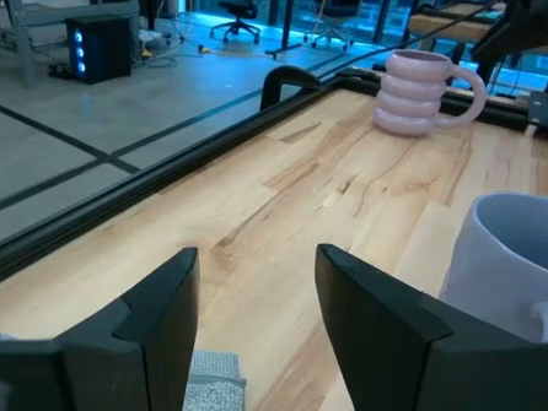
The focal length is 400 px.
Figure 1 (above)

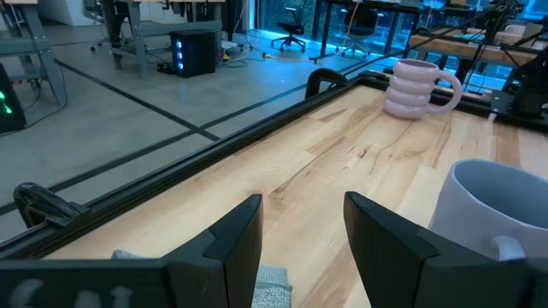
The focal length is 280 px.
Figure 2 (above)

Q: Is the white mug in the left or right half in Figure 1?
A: right
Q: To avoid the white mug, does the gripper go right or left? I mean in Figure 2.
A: left
